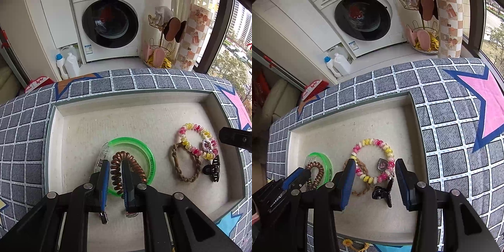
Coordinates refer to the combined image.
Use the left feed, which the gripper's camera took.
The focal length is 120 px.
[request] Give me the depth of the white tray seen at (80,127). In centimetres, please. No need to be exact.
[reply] The white tray seen at (80,127) sits about 18 centimetres away.
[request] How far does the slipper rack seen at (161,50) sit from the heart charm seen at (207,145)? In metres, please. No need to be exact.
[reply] About 1.04 metres.
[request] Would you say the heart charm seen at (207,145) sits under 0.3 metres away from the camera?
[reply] yes
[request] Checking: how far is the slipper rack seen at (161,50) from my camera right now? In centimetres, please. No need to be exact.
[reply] About 89 centimetres from the camera.
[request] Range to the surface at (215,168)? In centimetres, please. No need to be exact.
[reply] The camera is 13 centimetres from the surface at (215,168).
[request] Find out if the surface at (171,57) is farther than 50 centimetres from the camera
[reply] yes
